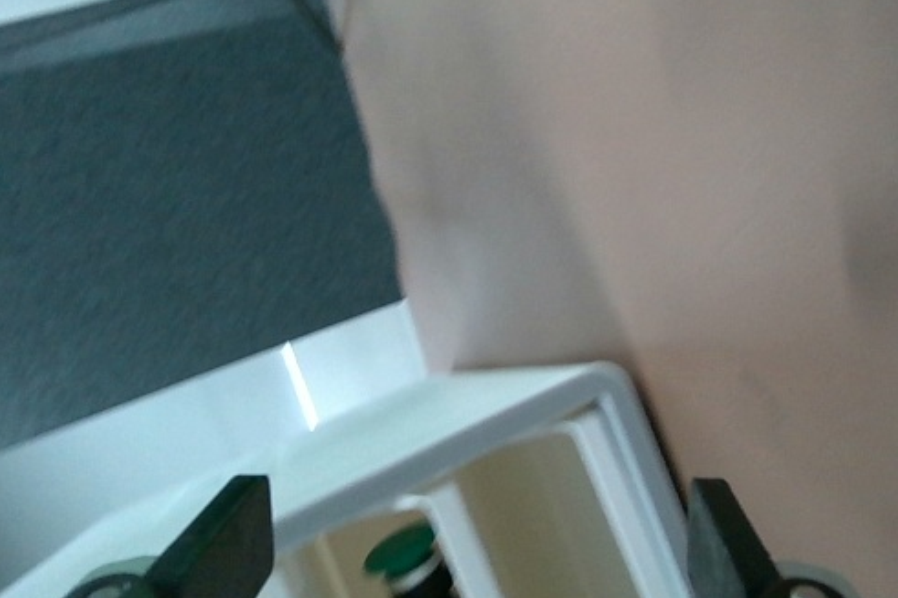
Operator: how far left right up down to get on the green-capped button at (406, 553)
No need to be exact. Answer in a sentence.
Robot: The horizontal and vertical correction to target the green-capped button at (406, 553) is 4 centimetres to the left and 9 centimetres down.
Operator: How far is the green-capped button at (406, 553) in front of your fingers, counting only the gripper's forward direction? No need to be exact. Answer in a sentence.
Robot: The forward distance from the fingertips along the tool axis to the green-capped button at (406, 553) is 15 centimetres.
